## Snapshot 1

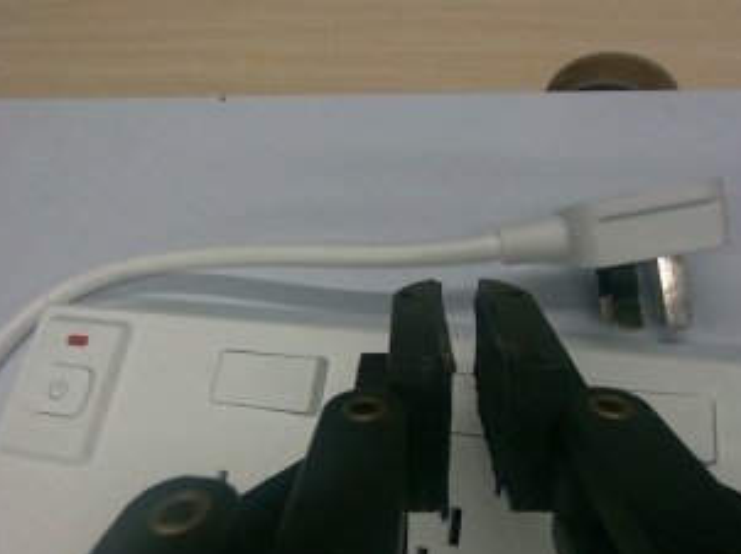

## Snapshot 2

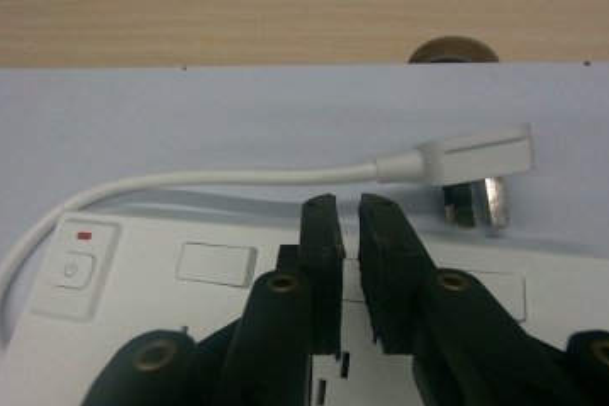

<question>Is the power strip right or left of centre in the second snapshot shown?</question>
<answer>left</answer>
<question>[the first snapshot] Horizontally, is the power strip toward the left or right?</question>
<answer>left</answer>
